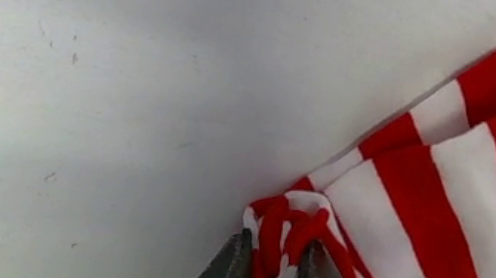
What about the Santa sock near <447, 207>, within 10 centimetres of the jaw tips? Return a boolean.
true
